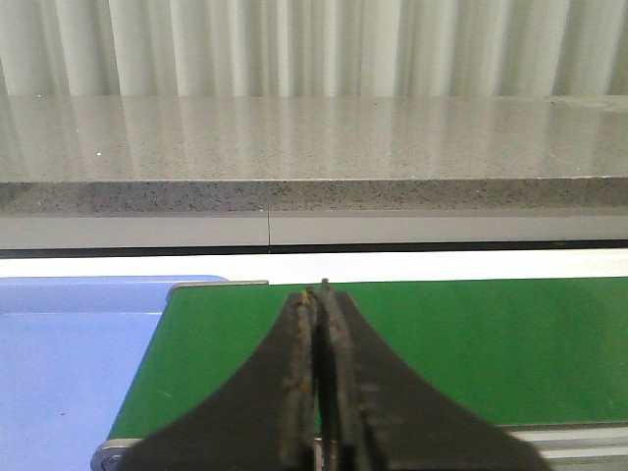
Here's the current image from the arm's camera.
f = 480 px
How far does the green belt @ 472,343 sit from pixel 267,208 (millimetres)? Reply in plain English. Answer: roughly 287 millimetres
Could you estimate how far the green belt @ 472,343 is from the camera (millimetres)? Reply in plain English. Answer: About 319 millimetres.
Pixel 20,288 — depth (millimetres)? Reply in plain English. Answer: That's 436 millimetres.
